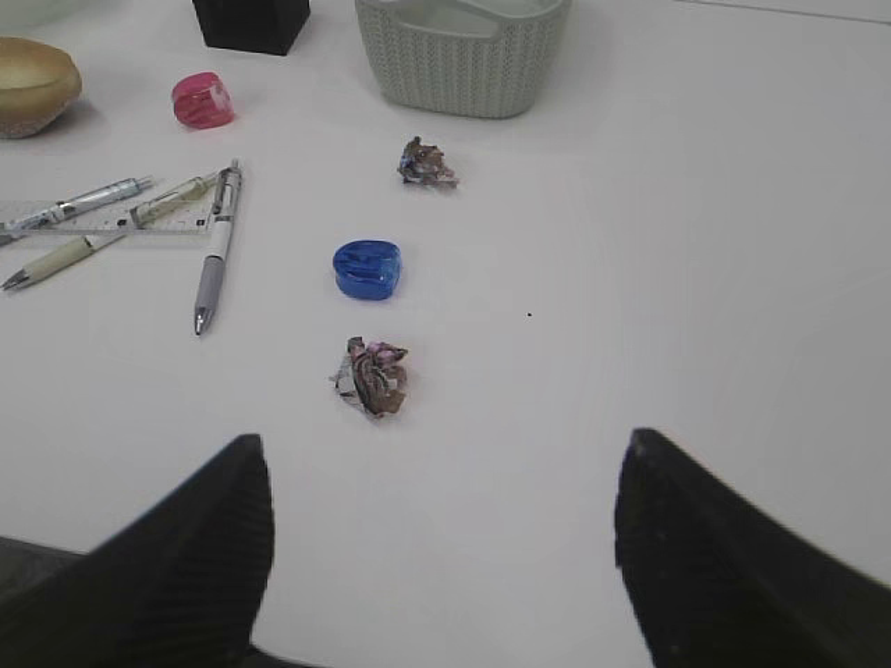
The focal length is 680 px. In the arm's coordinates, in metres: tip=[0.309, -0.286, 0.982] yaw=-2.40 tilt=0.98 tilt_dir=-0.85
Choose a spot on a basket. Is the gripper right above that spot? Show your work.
Basket: at (450, 56)
Spot straight below the gripper: (425, 624)
Offset right in the image ≈ 0.018 m
Offset up in the image ≈ 0.358 m
Image right, in the arm's axes = (cos(yaw), sin(yaw)) = (cos(-2.40), sin(-2.40)) = (-0.737, -0.675)
Image up, in the arm's axes = (-sin(yaw), cos(yaw)) = (0.675, -0.737)
Move = offset right × image right + offset up × image up = 0.018 × (-0.737, -0.675) + 0.358 × (0.675, -0.737) = (0.228, -0.276) m
Target = tip + move = (0.309, -0.286) + (0.228, -0.276) = (0.537, -0.562) m
Distance to move = √(0.228² + (-0.276)²) = 0.358 m
Lined up (within 0.02 m)? 0.358 ≥ 0.02, so no
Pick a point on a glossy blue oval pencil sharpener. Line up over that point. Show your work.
Glossy blue oval pencil sharpener: at (366, 265)
Spot straight below the gripper: (425, 624)
Offset right in the image ≈ -0.035 m
Offset up in the image ≈ 0.202 m
Image right, in the arm's axes = (cos(yaw), sin(yaw)) = (cos(-2.40), sin(-2.40)) = (-0.737, -0.675)
Image up, in the arm's axes = (-sin(yaw), cos(yaw)) = (0.675, -0.737)
Move = offset right × image right + offset up × image up = -0.035 × (-0.737, -0.675) + 0.202 × (0.675, -0.737) = (0.162, -0.125) m
Target = tip + move = (0.309, -0.286) + (0.162, -0.125) = (0.471, -0.411) m
Distance to move = √(0.162² + (-0.125)²) = 0.205 m
Lined up already (within 0.02 m)? 0.205 ≥ 0.02, so no
